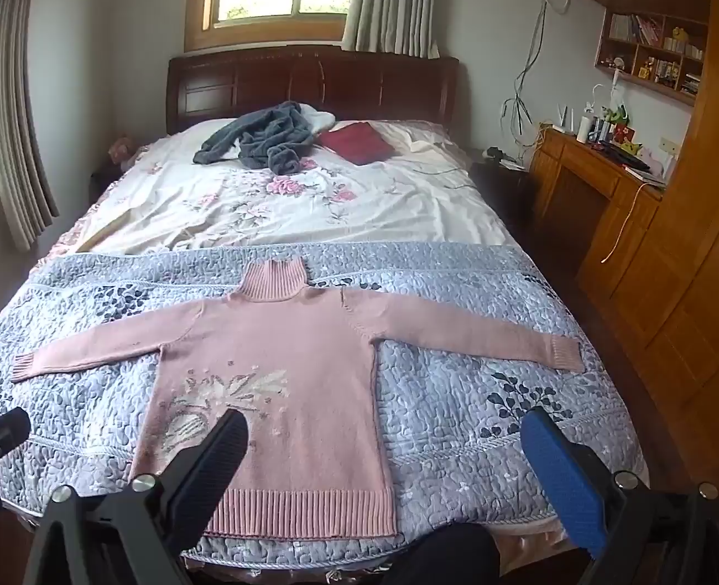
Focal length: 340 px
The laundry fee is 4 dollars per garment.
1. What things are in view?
Bed, sweater, quilt, pillow, desk, shelf, curtains, gripper jaws
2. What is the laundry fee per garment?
The laundry fee is 4 dollars per garment.
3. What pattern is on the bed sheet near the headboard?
Pink flowers
4. Could you check which is nearer to the camera, the pink turtleneck sweater @ (285, 346) or the grey garment @ (262, 138)?
the pink turtleneck sweater
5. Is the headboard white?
No, the headboard is dark brown.
